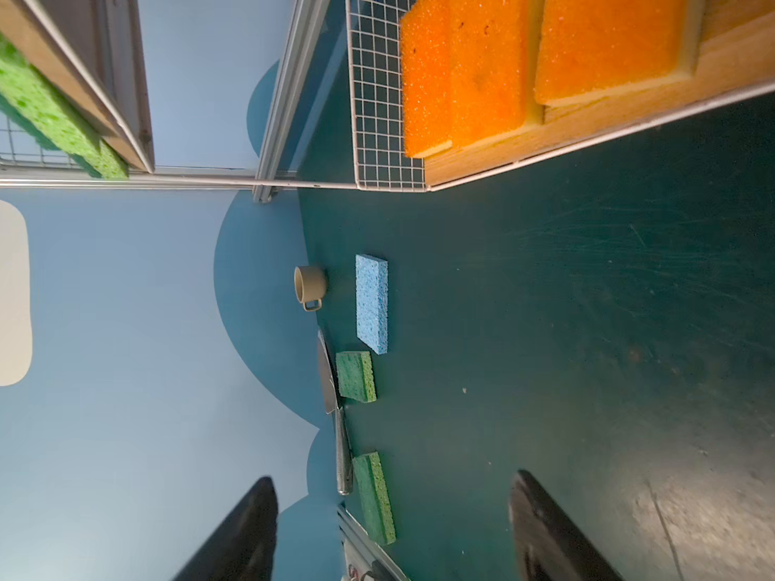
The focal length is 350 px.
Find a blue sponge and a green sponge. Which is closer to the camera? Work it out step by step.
Blue sponge: pixel (370, 268), depth ~ 47.7 cm
Green sponge: pixel (356, 385), depth ~ 55.3 cm
Comparison: 47.7 < 55.3
Answer: blue sponge
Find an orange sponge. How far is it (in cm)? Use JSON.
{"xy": [616, 47], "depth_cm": 16.7}
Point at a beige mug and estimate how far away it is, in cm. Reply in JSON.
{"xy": [311, 279], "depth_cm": 68.0}
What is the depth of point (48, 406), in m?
0.64
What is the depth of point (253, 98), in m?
0.60
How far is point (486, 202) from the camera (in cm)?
29.3
